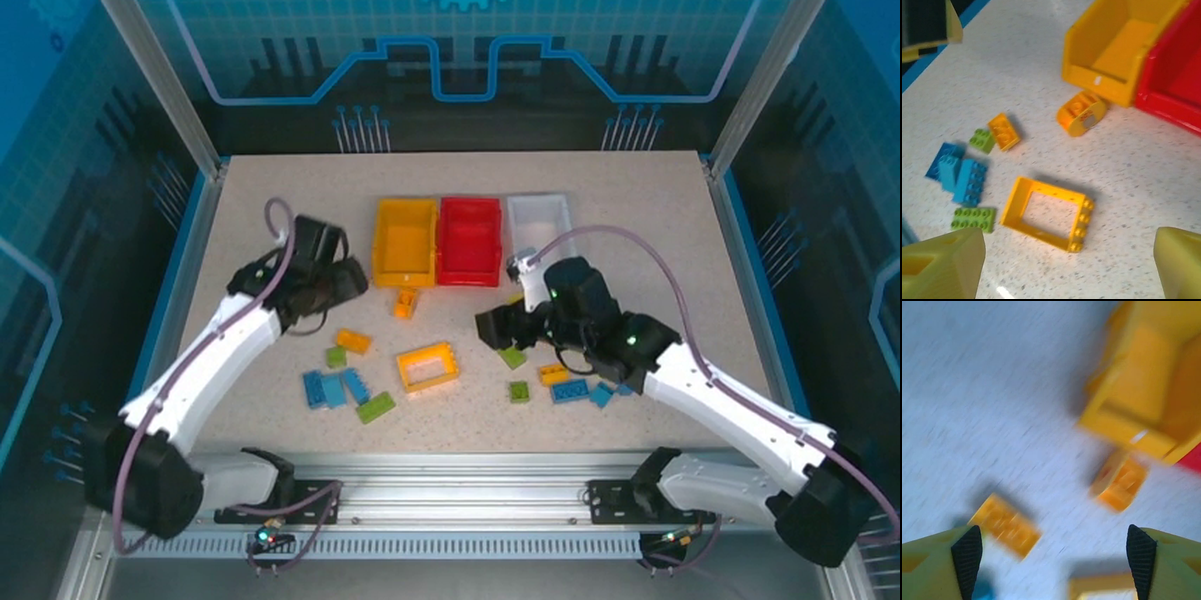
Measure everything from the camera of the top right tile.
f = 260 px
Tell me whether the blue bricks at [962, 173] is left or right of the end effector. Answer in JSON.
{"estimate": "left"}
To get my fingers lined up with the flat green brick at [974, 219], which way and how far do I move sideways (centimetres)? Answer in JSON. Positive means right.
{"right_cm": -12.6}
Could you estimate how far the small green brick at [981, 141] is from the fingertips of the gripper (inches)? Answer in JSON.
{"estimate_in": 12.9}
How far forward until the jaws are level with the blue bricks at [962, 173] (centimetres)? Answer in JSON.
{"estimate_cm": 23.8}
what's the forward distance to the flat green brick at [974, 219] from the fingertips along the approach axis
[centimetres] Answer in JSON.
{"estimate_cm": 19.8}
